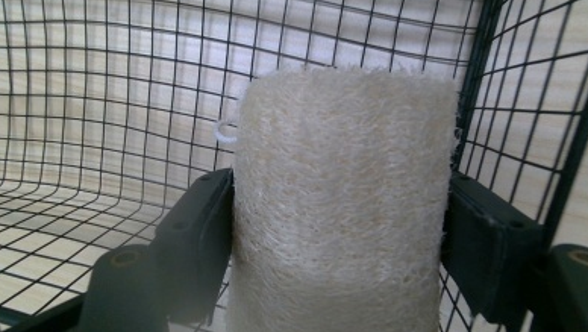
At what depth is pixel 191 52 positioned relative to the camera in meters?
0.161

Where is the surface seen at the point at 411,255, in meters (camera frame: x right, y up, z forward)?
(0.027, -0.021, 0.075)

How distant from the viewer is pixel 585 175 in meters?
0.135

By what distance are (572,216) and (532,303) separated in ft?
0.337

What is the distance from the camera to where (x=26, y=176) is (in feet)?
0.647

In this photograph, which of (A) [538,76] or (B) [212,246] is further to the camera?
(A) [538,76]

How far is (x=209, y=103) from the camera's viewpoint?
164mm

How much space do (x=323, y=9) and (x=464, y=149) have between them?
0.286 feet

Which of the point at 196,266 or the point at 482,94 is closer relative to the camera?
the point at 196,266

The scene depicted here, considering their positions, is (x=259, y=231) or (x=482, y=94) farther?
(x=482, y=94)

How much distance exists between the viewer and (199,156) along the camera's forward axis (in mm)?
171

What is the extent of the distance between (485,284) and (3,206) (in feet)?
0.846

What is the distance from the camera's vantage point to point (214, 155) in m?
0.169

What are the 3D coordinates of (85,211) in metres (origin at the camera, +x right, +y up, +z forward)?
(-0.121, -0.027, 0.193)

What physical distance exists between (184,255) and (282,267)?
0.073 feet

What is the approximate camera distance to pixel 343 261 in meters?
0.073

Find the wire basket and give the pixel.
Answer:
(132, 81)

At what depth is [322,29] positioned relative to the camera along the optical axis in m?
0.146
